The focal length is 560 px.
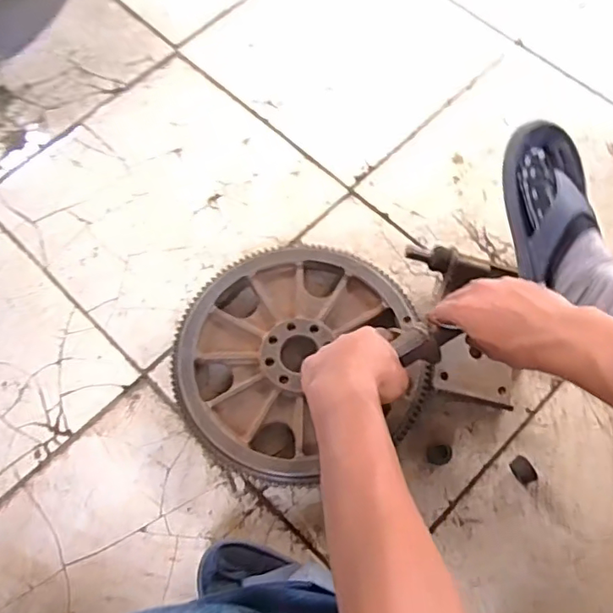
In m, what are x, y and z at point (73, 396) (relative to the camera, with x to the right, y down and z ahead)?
(-0.315, 0.124, 0.756)

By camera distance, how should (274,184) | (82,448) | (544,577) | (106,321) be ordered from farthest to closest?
1. (274,184)
2. (106,321)
3. (82,448)
4. (544,577)

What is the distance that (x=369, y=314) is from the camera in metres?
0.734

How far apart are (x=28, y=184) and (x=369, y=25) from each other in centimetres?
62.1

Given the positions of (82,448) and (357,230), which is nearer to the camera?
(82,448)

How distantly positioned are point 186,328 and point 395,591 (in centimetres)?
53.0

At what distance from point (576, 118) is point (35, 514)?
3.182ft

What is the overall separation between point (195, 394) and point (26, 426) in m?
0.243

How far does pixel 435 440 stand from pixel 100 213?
0.593 metres

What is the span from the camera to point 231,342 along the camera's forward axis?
29.27 inches

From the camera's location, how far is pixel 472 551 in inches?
25.23

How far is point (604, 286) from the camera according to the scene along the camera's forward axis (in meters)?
0.532

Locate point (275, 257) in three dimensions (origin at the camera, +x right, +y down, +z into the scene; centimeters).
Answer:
(-4.1, -6.2, 76.2)

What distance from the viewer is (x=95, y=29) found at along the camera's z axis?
100.7 cm

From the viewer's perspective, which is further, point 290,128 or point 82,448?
point 290,128

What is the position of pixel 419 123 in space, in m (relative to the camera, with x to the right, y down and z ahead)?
(0.178, -0.280, 0.911)

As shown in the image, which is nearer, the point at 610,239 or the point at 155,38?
the point at 610,239

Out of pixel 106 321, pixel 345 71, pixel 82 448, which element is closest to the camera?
pixel 82 448

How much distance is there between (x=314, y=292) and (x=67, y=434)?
379mm

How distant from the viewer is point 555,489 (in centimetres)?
66.7

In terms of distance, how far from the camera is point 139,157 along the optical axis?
918 millimetres

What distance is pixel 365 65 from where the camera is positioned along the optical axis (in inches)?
38.57

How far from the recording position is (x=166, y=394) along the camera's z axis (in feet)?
2.406
